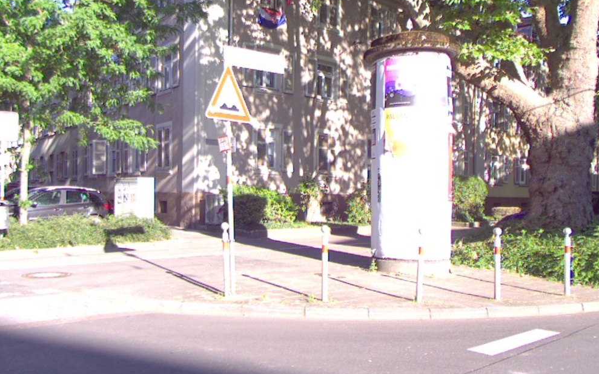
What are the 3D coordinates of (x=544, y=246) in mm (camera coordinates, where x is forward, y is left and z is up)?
(12045, -4678, -1098)

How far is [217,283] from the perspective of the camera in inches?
343

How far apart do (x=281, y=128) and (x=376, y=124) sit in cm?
1225

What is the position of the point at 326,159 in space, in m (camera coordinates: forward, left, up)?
(24.74, -1.07, 1.08)

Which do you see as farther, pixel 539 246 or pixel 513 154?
pixel 513 154

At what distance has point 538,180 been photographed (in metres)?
13.2

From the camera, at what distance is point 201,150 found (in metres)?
20.4

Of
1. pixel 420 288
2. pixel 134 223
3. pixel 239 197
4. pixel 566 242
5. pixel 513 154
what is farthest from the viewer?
pixel 513 154

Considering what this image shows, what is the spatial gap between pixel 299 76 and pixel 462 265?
1381 cm

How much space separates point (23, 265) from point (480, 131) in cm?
2811

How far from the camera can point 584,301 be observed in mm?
8431

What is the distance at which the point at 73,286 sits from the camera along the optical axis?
26.7 ft

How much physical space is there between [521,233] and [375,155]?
3.23m

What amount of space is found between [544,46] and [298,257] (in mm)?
6464

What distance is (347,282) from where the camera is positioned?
30.2ft

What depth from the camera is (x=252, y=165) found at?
22.1 meters

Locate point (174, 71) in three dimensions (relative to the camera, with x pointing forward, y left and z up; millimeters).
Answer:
(21836, 4602, 4084)

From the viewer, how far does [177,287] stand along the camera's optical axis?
27.5 feet

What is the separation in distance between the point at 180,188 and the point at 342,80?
334 inches

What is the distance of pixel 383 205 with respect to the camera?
10872 millimetres

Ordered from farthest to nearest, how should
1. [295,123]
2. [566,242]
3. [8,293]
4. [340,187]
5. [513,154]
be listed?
[513,154]
[340,187]
[295,123]
[566,242]
[8,293]

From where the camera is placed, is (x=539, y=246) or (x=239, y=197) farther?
(x=239, y=197)

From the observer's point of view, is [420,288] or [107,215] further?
[107,215]
